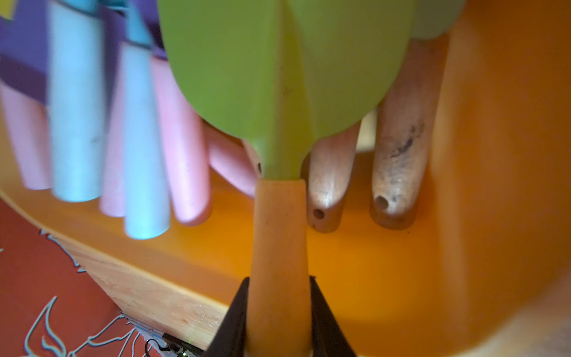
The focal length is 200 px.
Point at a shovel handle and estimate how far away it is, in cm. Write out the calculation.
Pixel: (278, 316)
Edges: (251, 268), (307, 268)
Size in pixels = 307 - 251 = 56 px
Real size ≈ 1.8 cm
Distance = focal length × real size / size in pixels = 200 × 1.8 / 56 = 6.4 cm
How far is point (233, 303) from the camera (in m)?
0.065
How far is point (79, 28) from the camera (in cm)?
9.4
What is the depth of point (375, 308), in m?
0.095
